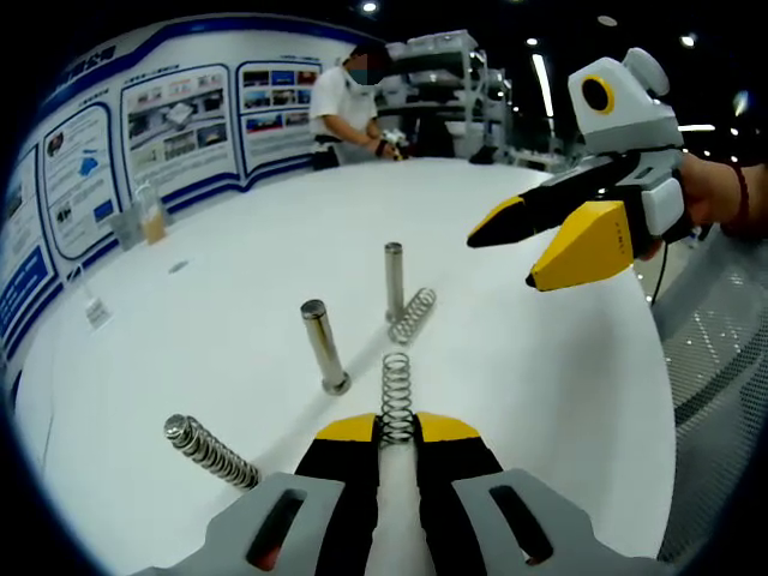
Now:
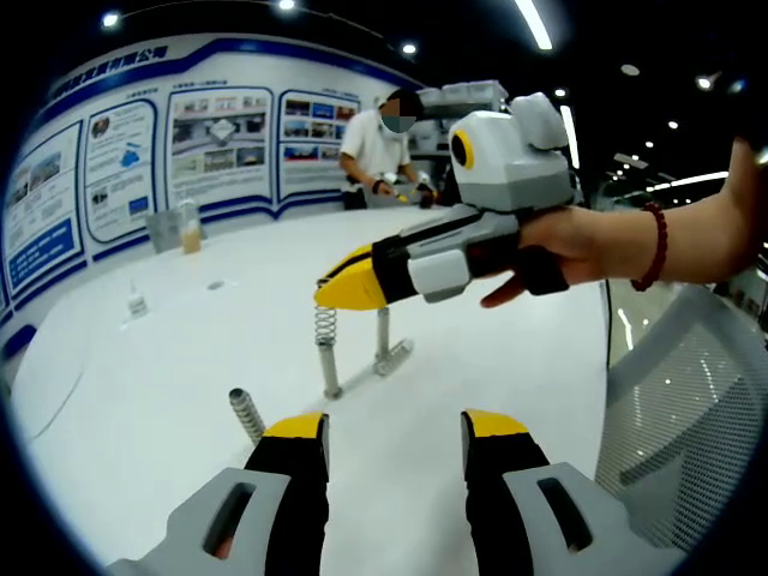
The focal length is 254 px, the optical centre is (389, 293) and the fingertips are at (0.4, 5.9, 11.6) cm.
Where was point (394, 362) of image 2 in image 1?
[415, 321]
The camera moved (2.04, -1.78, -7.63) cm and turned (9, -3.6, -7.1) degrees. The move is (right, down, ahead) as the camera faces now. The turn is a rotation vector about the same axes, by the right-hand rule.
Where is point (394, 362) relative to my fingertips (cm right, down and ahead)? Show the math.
In image 1: (415, 321)
Lens distortion: small
Corrected for the turn = (415, 321) rotated by (-9, 3.6, 7.1) degrees = (426, 367)
Disparity in x = 426 - 394 = 32 px
Pixels from centre = 426 - 389 = 37 px
Depth = (focal length * move right - pixels from centre * move ahead) / disparity = (254 * 2.04 - 37 * (-7.63)) / 32 = (518.16 - (-282.31)) / 32 = 800.47 / 32 = 25.0 cm
Right of the camera = (x - centre x) * depth / focal length = (394 - 389) * 25.0 / 254 = 0.5 cm
Down from the camera = (y - centre y) * depth / focal length = (362 - 293) * 25.0 / 254 = 6.8 cm
Offset = (right, down, depth) - fingertips = (0.5, 6.8, 25.0) - (0.4, 5.9, 11.6) = (0.1, 0.9, 13.4) cm
Would closing now pinch that exact spot? no
